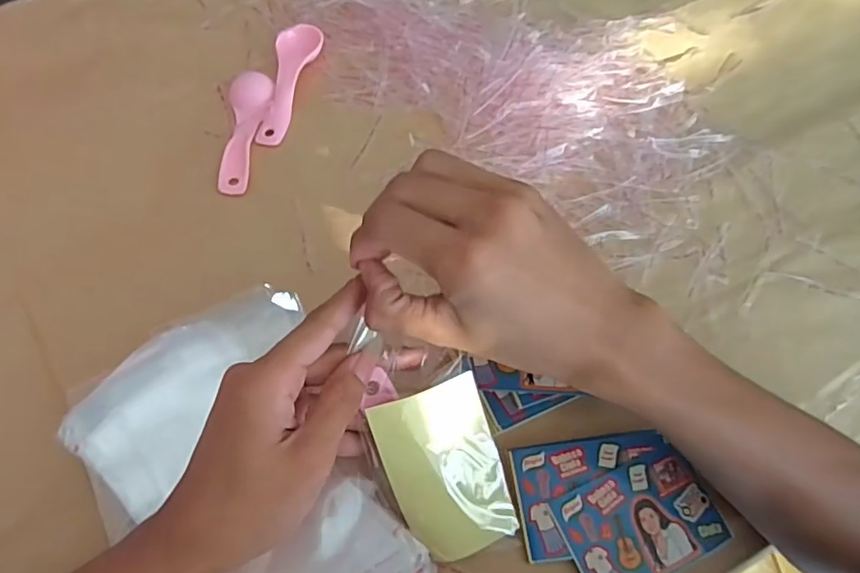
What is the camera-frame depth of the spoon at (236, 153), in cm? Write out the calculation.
Edge pixels: (257, 71), (222, 194)
Real size parallel to the image plane ≈ 9.3 cm
Apparent size = √((257 − 222)² + (194 − 71)²) = 128 px
Focal length ≈ 570 px
Distance from the camera = focal length × real size ÷ apparent size = 570 × 9.3 ÷ 128 = 41.4 cm
